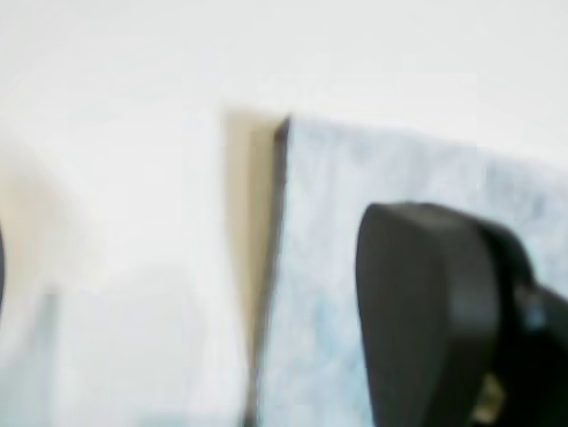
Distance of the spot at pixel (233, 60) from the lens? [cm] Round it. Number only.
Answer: 20
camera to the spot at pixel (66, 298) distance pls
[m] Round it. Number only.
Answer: 0.17
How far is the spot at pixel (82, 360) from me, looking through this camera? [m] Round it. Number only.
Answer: 0.17
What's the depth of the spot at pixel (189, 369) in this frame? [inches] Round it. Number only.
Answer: 7
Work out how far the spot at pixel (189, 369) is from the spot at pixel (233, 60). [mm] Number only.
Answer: 94
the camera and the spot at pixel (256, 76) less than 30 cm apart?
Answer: Yes.
